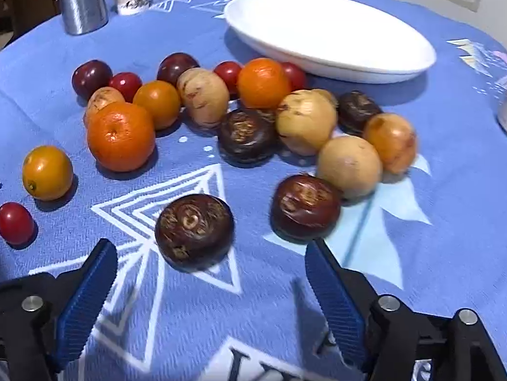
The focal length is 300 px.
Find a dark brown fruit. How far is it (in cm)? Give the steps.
Location: (195, 228)
Endpoints: (157, 245), (233, 219)
Span in pixels = sqrt((233 - 157)^2 + (245 - 219)^2) = 80 px
Physical span: about 4.3 cm
Distance from the camera = focal length * physical span / span in pixels = 300 * 4.3 / 80 = 16.1 cm
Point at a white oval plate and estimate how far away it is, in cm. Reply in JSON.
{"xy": [337, 37], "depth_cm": 34.1}
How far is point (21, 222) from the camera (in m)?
0.159
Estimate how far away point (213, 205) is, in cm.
16.3
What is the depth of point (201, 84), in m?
0.206
